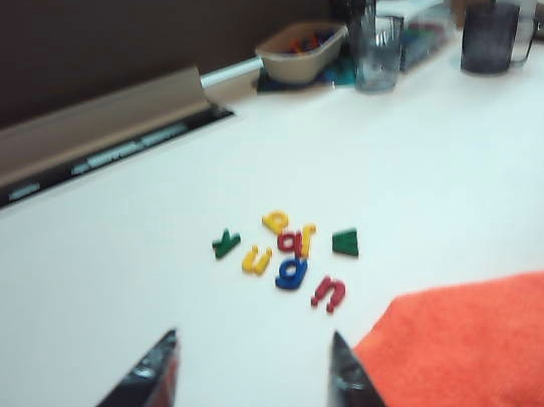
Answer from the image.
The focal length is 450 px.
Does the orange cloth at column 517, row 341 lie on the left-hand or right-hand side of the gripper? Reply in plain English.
Right!

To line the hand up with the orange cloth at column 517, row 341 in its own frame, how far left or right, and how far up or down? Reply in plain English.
You'd move 5.9 inches to the right and 6.4 inches down.

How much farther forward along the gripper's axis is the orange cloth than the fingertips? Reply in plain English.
About 5.6 inches along the axis.

